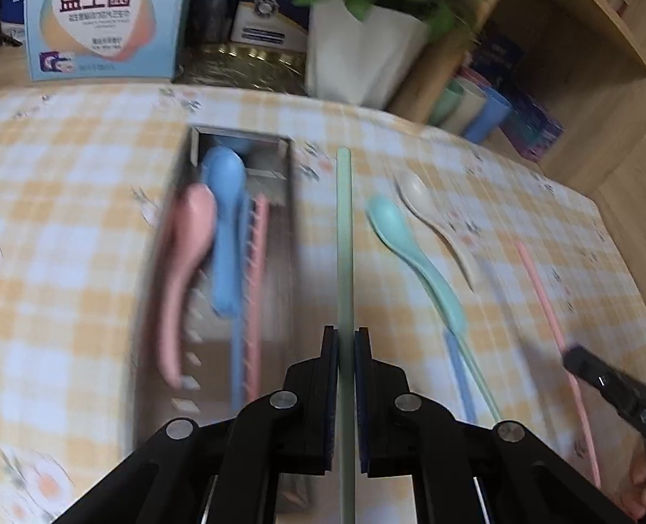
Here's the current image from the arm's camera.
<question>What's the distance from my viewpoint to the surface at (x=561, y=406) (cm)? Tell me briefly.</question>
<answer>Around 26.1 cm.</answer>
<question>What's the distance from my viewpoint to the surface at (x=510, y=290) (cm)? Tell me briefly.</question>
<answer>Around 33.2 cm.</answer>
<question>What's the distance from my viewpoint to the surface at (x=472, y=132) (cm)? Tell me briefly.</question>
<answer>Around 55.7 cm.</answer>
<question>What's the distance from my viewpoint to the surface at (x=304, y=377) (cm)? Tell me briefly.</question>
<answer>Around 9.3 cm.</answer>
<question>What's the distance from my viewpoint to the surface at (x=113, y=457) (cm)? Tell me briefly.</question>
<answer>Around 14.8 cm.</answer>
